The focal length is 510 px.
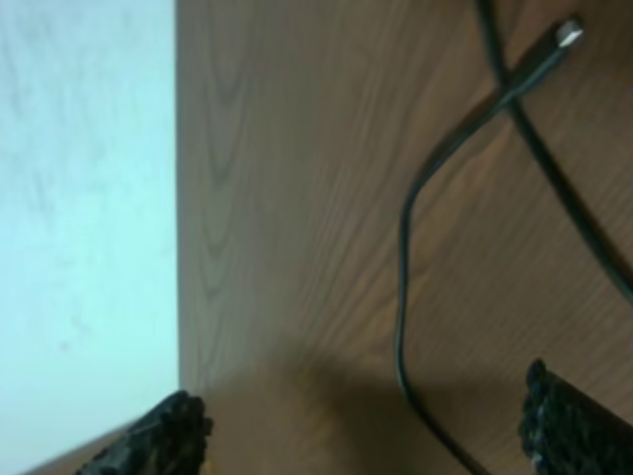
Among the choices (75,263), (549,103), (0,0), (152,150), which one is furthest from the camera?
(75,263)

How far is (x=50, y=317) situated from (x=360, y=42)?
573 millimetres

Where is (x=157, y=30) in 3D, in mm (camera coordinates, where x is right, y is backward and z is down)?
(-142, -460, -185)

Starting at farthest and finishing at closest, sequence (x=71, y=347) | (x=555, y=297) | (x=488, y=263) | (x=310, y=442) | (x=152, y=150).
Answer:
(x=71, y=347) → (x=152, y=150) → (x=310, y=442) → (x=488, y=263) → (x=555, y=297)

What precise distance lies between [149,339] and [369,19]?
0.691 metres

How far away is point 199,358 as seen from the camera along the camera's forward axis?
774 millimetres

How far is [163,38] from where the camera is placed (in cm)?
47.0

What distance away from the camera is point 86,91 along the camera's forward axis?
1.533ft

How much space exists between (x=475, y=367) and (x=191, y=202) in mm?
403

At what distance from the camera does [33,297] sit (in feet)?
2.036

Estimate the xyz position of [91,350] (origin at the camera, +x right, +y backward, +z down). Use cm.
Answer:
(-33.0, -76.1, 16.7)

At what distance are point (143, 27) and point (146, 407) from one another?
75.9 cm

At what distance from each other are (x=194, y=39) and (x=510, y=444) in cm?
39.5

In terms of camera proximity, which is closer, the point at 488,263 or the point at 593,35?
the point at 593,35

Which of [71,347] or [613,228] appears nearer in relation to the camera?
[613,228]

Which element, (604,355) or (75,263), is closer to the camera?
(604,355)

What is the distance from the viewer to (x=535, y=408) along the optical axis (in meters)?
0.082

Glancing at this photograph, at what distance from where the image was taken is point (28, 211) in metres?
0.529

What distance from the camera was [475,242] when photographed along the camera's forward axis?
240 mm

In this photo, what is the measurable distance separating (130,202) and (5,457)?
567 millimetres

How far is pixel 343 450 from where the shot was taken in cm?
43.9

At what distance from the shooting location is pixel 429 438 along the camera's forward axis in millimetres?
321

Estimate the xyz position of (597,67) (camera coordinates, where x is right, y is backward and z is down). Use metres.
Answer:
(0.097, -0.169, -0.059)
